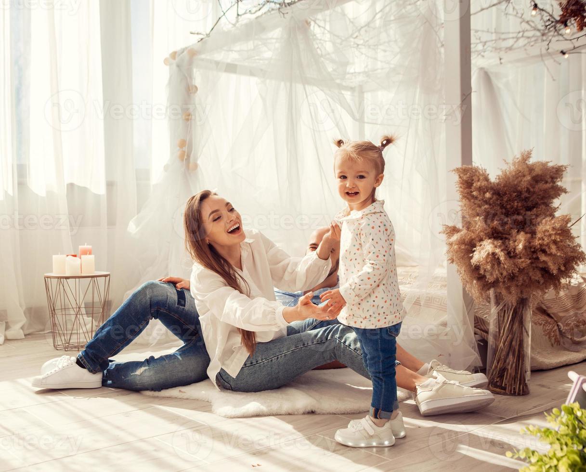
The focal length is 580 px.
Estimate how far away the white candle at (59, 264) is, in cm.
270.3
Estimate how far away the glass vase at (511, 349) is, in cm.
192.5
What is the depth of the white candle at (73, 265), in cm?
268.6
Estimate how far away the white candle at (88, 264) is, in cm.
271.1
